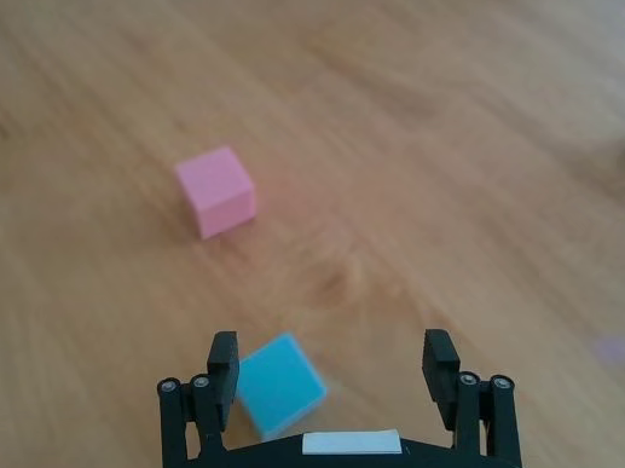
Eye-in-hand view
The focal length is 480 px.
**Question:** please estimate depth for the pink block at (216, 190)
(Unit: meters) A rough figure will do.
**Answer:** 0.23m

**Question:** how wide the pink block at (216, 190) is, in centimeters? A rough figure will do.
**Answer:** 3cm

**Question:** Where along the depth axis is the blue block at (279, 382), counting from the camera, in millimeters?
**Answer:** 191mm

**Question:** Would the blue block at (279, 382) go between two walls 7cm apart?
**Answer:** Yes

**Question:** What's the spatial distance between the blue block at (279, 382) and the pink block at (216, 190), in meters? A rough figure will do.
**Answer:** 0.10m

